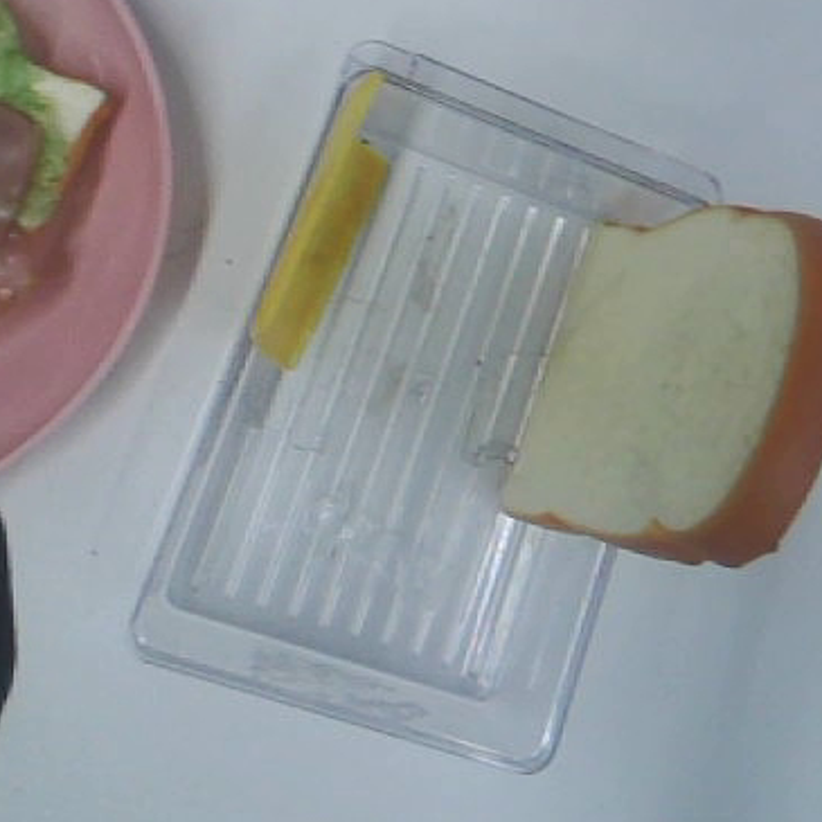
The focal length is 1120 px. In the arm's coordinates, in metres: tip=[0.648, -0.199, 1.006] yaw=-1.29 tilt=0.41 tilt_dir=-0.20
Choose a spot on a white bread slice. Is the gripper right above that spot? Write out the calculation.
White bread slice: at (699, 368)
Where the gripper would land: (264, 395)
Gap right in the picture ≈ 0.107 m
Gap up in the picture ≈ 0.015 m
Picture right, in the arm's axes = (cos(yaw), sin(yaw)) = (cos(-1.29), sin(-1.29)) = (0.277, -0.961)
Picture up, in the arm's axes = (-sin(yaw), cos(yaw)) = (0.961, 0.277)
Move = gap right × picture right + gap up × picture up = 0.107 × (0.277, -0.961) + 0.015 × (0.961, 0.277) = (0.044, -0.099) m
New position = tip + move = (0.648, -0.199) + (0.044, -0.099) = (0.692, -0.298) m
Length of the move = √(0.044² + (-0.099)²) = 0.108 m
Lined up (within 0.02 m)? 0.108 ≥ 0.02, so no
